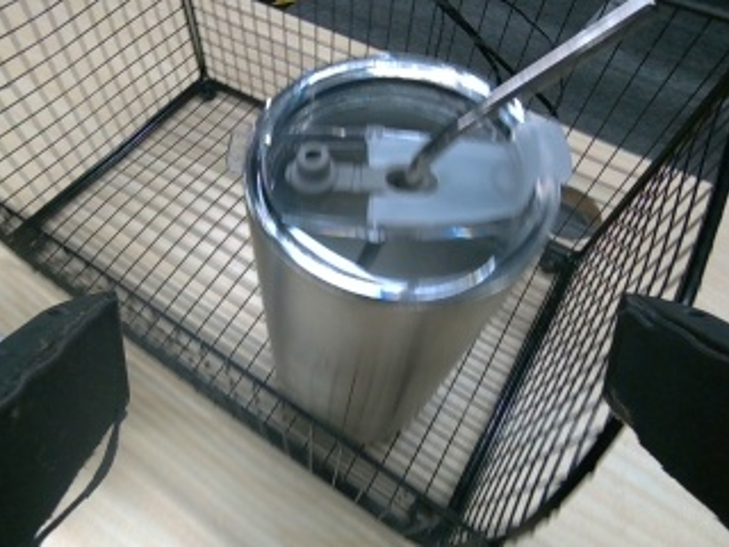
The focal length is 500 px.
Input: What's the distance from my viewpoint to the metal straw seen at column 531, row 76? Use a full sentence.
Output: The range from the camera to the metal straw seen at column 531, row 76 is 12.3 cm.
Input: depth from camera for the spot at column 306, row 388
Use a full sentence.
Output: The spot at column 306, row 388 sits 19.2 cm from the camera.
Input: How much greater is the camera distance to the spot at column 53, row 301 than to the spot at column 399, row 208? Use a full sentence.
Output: The spot at column 53, row 301 sits deeper in the scene than the spot at column 399, row 208, by 15.5 cm.
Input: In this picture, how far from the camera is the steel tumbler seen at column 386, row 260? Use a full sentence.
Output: The camera is separated from the steel tumbler seen at column 386, row 260 by 12.8 cm.
